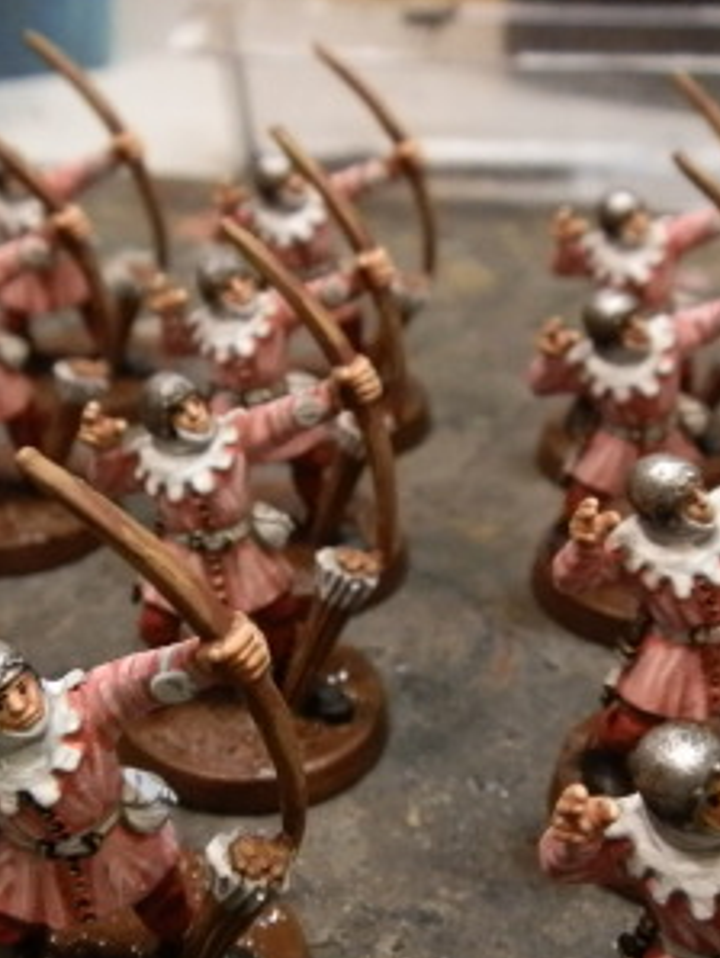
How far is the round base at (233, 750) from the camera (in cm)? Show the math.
Edges: (126, 760), (378, 670)
Actual size ~ 2.4 cm
Size in the image = sqrt((378 - 126)**2 + (760 - 670)**2) = 268 px
Focal length ~ 1390 px
Distance = focal length * actual size / size in the image = 1390 * 2.4 / 268 = 12.4 cm
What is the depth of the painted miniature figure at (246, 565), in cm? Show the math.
Edges: (340, 365), (337, 722)
Actual size ~ 2.9 cm
Size in the image = sqrt((340 - 337)**2 + (722 - 365)**2) = 357 px
Distance = focal length * actual size / size in the image = 1390 * 2.9 / 357 = 11.3 cm
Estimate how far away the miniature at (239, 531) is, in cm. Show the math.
Edges: (340, 365), (338, 723)
Actual size ~ 3.0 cm
Size in the image = sqrt((340 - 338)**2 + (723 - 365)**2) = 358 px
Distance = focal length * actual size / size in the image = 1390 * 3.0 / 358 = 11.6 cm
